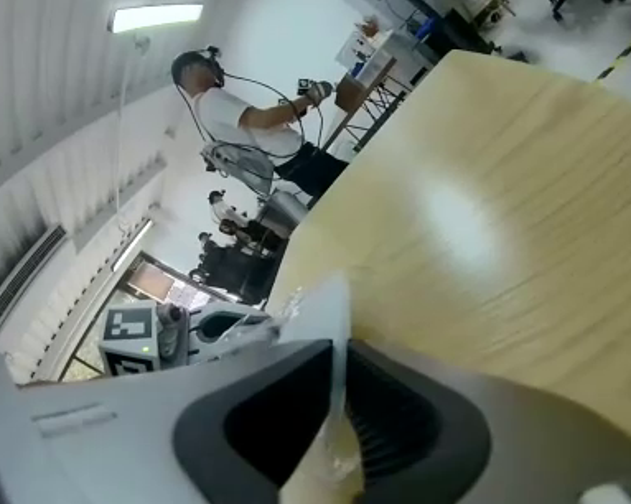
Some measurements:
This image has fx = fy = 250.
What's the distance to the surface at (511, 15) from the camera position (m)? ~1.229 metres
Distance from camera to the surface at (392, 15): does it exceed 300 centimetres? No
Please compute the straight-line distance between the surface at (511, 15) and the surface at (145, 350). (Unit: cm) ~311.3 centimetres
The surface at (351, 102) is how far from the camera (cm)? ~122.7 centimetres
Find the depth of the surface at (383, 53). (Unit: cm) ~156.2 centimetres
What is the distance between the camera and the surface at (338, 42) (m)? ~2.354 metres
